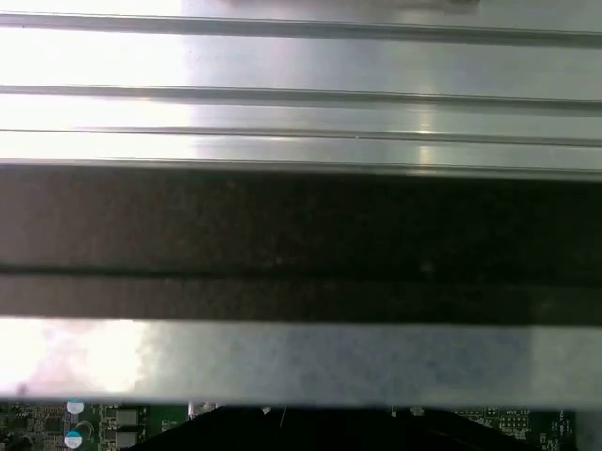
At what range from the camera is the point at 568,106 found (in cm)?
21.4

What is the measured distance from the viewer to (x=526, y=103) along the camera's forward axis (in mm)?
213

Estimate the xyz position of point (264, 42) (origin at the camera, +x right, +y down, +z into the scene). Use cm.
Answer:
(-1.9, -10.5, 20.8)

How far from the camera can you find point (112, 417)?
17.2 centimetres

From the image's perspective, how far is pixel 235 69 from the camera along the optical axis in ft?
0.677

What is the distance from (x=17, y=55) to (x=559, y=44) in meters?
0.305

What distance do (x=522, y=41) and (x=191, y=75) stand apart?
19.0 cm

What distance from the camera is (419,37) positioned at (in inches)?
8.30

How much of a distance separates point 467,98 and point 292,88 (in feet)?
0.326

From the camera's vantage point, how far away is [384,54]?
210mm

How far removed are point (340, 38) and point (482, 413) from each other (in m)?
0.209

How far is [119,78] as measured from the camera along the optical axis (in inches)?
8.02

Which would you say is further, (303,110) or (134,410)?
(303,110)

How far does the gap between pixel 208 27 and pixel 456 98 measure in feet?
0.473

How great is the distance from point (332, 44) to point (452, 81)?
2.82 inches

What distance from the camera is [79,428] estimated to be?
168 millimetres

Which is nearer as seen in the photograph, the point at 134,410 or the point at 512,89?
the point at 134,410

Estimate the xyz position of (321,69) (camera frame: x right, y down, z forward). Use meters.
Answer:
(0.012, -0.089, 0.209)

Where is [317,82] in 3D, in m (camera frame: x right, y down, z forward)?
(0.010, -0.083, 0.209)

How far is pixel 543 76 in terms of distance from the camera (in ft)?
0.700
